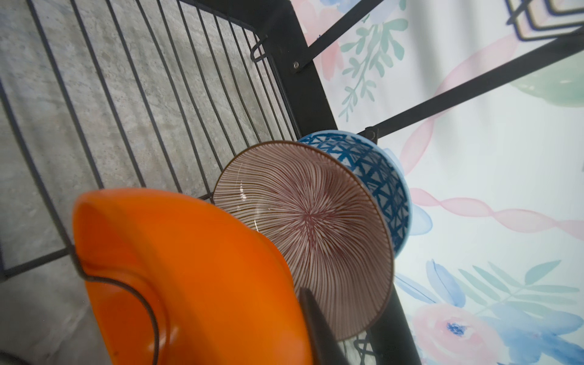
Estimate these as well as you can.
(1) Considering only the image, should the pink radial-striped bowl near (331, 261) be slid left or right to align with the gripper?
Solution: left
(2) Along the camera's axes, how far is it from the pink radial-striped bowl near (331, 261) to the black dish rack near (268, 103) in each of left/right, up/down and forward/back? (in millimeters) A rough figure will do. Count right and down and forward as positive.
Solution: -41, -132, +130
